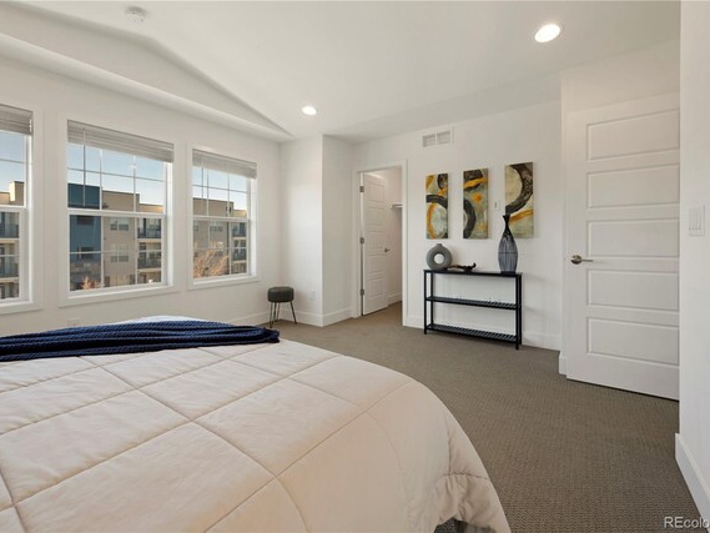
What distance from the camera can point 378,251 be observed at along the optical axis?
18.3 ft

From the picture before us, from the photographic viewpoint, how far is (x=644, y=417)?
224cm

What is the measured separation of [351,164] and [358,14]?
2476 mm

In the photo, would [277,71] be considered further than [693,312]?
Yes

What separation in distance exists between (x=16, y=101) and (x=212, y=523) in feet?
11.9

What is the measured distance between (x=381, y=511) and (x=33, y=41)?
365 cm

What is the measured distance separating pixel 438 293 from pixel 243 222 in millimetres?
2679

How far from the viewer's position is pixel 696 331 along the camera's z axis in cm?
155

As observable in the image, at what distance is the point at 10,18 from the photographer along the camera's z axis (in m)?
2.36

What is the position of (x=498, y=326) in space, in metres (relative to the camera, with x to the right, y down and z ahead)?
(1.59, 0.67, 3.93)

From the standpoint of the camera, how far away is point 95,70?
2820mm

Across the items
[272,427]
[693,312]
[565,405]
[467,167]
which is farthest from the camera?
[467,167]

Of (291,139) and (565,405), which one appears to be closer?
(565,405)

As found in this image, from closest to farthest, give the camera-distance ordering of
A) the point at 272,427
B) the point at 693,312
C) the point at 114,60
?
1. the point at 272,427
2. the point at 693,312
3. the point at 114,60

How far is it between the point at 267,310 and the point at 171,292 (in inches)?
54.0

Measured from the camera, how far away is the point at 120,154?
11.1ft

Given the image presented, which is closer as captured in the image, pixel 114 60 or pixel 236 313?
pixel 114 60

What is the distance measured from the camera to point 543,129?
11.7 feet

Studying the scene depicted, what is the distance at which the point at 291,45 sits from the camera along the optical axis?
2925mm

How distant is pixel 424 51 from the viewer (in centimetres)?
285

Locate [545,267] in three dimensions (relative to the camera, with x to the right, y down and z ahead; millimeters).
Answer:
(1944, 12, 3618)

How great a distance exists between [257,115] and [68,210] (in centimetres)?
218

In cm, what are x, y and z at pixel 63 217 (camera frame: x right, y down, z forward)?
(-251, -42, 292)
